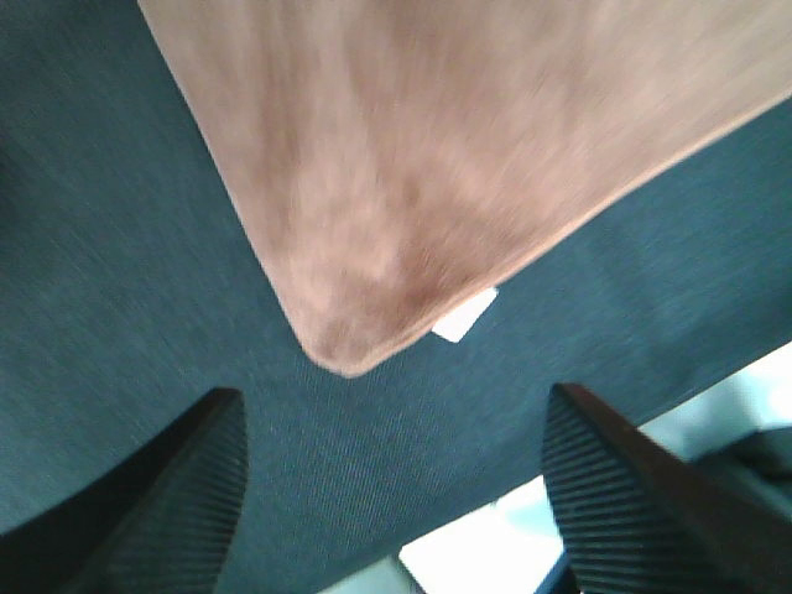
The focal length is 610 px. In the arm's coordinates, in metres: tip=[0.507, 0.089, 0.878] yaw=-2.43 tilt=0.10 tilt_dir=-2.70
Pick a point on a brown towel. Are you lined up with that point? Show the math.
Brown towel: at (408, 147)
Going straight down, the gripper lands at: (355, 217)
Error right in the image ≈ 0.022 m
Error up in the image ≈ 0.029 m
Image right, in the arm's axes = (cos(yaw), sin(yaw)) = (cos(-2.43), sin(-2.43)) = (-0.757, -0.653)
Image up, in the arm's axes = (-sin(yaw), cos(yaw)) = (0.653, -0.757)
Move = error right * image right + error up * image up = 0.022 * (-0.757, -0.653) + 0.029 * (0.653, -0.757) = (0.002, -0.036) m
Goal = tip + move = (0.507, 0.089) + (0.002, -0.036) = (0.509, 0.053) m
Distance to move = sqrt(0.002^2 + (-0.036)^2) = 0.036 m
Lined up (within 0.02 m)? 0.036 >= 0.02, so no
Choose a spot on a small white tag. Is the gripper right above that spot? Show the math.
Small white tag: at (452, 327)
Going straight down, the gripper lands at: (355, 217)
Error right in the image ≈ 0.044 m
Error up in the image ≈ -0.053 m
Image right, in the arm's axes = (cos(yaw), sin(yaw)) = (cos(-2.43), sin(-2.43)) = (-0.757, -0.653)
Image up, in the arm's axes = (-sin(yaw), cos(yaw)) = (0.653, -0.757)
Move = error right * image right + error up * image up = 0.044 * (-0.757, -0.653) + (-0.053) * (0.653, -0.757) = (-0.068, 0.011) m
Goal = tip + move = (0.507, 0.089) + (-0.068, 0.011) = (0.439, 0.100) m
Distance to move = sqrt((-0.068)^2 + 0.011^2) = 0.069 m
Lined up (within 0.02 m)? 0.069 >= 0.02, so no
